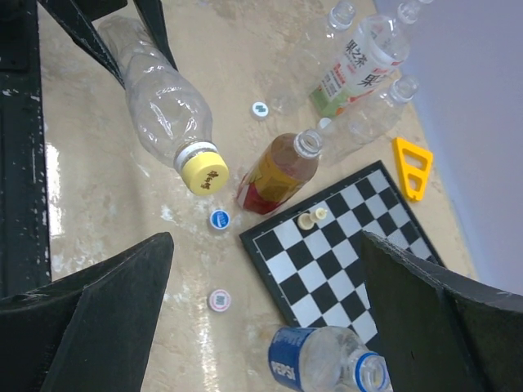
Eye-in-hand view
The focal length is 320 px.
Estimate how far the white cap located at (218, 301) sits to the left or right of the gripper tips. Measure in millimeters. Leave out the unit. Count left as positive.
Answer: +64
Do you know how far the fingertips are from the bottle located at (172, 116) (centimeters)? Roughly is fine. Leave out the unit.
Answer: 13
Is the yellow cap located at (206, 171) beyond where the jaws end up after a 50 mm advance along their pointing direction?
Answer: yes
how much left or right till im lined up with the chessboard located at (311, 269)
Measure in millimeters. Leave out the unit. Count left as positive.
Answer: -66
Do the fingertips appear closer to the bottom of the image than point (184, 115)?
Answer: yes
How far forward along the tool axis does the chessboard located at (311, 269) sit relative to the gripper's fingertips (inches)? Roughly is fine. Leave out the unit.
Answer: 6
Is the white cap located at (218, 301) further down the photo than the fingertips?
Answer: yes
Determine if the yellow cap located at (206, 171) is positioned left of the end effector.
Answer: yes
